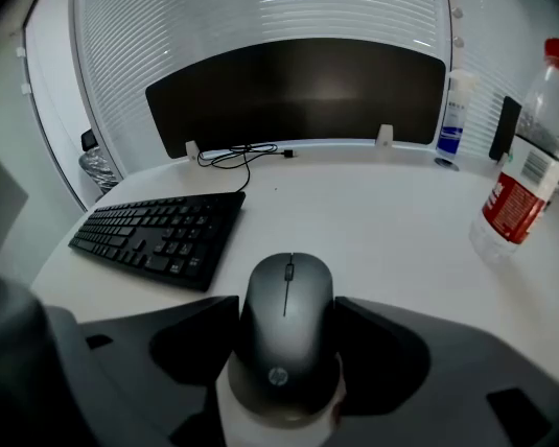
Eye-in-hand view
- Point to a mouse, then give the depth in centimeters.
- (288, 322), 7.9 cm
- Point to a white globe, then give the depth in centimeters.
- I can't spot any white globe.
